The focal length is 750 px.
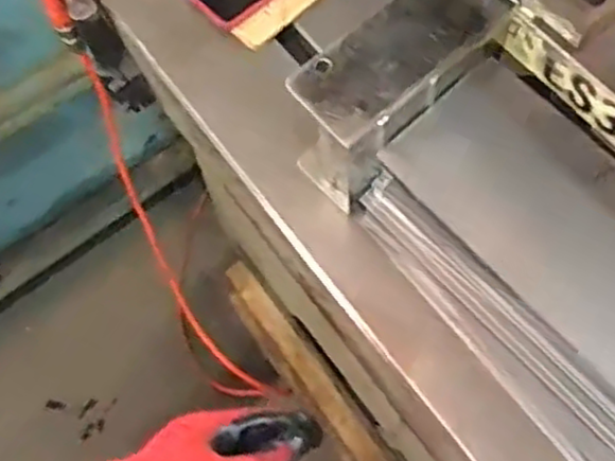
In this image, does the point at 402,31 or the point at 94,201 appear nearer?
the point at 402,31

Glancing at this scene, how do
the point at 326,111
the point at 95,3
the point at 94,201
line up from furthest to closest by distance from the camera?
the point at 94,201 → the point at 95,3 → the point at 326,111

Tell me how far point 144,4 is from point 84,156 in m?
0.762

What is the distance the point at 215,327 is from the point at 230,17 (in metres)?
0.986

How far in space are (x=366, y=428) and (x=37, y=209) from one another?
74.0 centimetres

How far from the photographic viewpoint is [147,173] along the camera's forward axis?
5.324 ft

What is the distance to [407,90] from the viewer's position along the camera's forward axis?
51.4 cm

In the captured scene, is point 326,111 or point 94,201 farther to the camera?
point 94,201

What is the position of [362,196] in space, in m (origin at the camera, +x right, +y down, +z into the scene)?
(0.044, -0.028, 0.597)

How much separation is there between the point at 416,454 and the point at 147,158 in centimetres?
79.2

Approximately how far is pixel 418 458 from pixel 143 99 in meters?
0.769

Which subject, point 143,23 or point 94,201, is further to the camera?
point 94,201

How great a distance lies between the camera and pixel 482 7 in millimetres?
551

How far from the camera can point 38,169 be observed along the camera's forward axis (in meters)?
1.389

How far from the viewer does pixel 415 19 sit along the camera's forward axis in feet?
1.787

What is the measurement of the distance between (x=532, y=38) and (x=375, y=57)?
0.121 m

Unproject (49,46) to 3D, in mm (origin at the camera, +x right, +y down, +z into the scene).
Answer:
(-395, -285, 1147)

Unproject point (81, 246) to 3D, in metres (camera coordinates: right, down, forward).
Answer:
(-0.480, 0.028, 1.643)

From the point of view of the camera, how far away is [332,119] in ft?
1.674

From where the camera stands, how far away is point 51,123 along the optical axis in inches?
51.59

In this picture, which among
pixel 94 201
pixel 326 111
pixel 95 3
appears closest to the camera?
pixel 326 111

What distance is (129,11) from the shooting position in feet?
2.437

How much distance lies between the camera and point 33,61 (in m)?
1.153
